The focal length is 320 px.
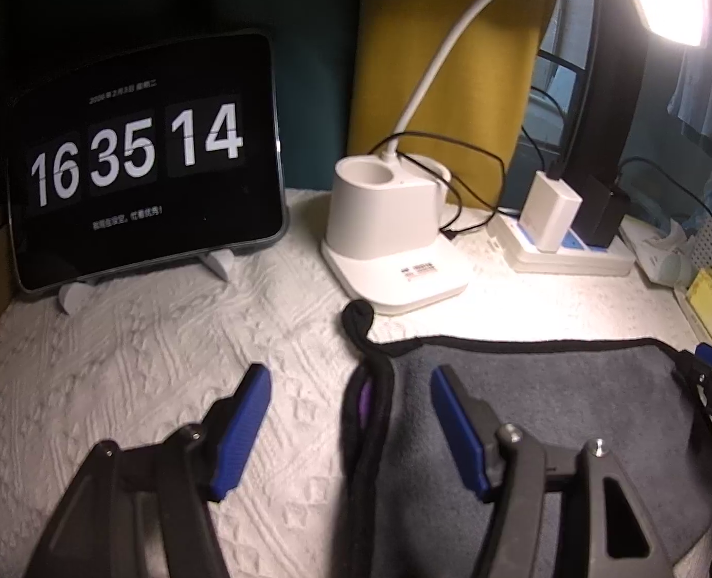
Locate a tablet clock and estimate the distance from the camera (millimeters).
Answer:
[145, 160], 180 millimeters

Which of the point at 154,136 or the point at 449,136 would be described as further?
the point at 449,136

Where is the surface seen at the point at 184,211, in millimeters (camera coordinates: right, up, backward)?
(-125, 57, -202)

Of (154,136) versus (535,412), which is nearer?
(535,412)

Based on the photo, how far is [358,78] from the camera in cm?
21.4

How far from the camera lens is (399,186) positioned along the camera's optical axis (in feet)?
0.647

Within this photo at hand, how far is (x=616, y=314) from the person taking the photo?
22.6 centimetres

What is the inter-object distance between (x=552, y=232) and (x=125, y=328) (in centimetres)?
33.7

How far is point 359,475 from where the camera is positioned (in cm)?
11.8

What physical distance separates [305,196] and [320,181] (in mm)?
22

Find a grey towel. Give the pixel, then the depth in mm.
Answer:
(546, 402), 154 mm

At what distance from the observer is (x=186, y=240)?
20.8cm

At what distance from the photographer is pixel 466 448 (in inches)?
3.03

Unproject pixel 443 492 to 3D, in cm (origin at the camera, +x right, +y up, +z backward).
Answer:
(4.0, -9.1, -11.6)

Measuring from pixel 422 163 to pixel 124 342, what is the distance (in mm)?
238

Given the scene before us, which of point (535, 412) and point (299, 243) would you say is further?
point (299, 243)

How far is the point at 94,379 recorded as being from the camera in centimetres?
13.9

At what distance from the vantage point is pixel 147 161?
181 millimetres

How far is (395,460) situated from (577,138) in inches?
19.50
